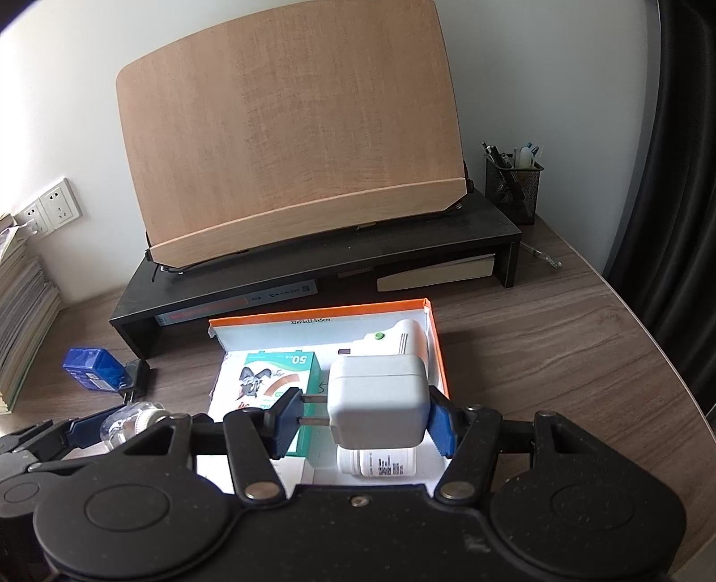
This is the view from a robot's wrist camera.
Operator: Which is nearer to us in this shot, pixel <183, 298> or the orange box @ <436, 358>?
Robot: orange box @ <436, 358>
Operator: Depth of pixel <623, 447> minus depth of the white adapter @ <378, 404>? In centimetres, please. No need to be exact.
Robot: 10
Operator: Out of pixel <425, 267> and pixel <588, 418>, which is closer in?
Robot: pixel <588, 418>
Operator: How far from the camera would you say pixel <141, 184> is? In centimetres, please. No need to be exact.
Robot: 31
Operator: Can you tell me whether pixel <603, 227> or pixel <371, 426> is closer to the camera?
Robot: pixel <371, 426>
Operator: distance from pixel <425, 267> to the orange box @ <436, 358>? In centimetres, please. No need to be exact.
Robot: 14
